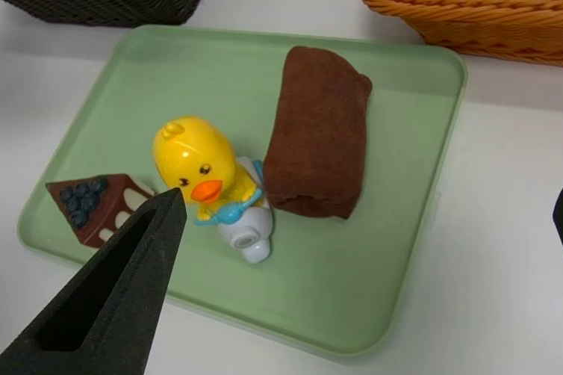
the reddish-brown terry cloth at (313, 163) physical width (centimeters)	7.0
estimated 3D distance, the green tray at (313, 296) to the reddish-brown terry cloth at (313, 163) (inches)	3.9
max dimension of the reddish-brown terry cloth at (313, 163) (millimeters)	126
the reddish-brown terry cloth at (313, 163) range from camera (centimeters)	33.8
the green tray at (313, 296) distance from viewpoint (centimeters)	36.4
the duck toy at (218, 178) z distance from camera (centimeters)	31.8
